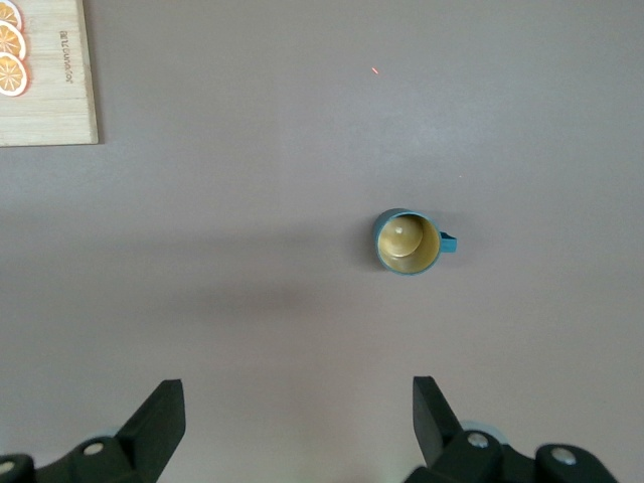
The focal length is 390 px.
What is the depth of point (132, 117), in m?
0.576
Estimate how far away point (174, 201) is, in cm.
59.4
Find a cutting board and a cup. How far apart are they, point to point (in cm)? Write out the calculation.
Cutting board: at (54, 113), depth ≈ 56.5 cm
Cup: at (410, 242), depth ≈ 57.8 cm
Gap across the image ≈ 55.5 cm
Depth gap = 57.8 - 56.5 = 1.3 cm
Distance = sqrt(gap across the image^2 + depth gap^2) = sqrt(55.5^2 + 1.3^2) = 55.5 cm
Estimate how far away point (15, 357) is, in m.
0.657
